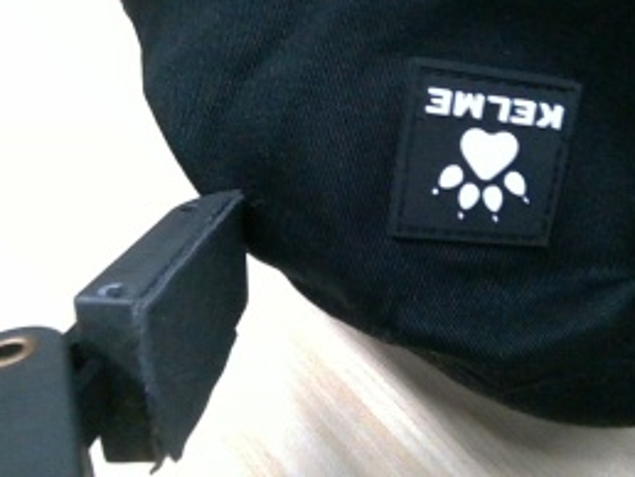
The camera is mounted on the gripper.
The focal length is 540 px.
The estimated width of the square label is three centimetres.
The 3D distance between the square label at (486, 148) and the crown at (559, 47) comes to two centimetres.
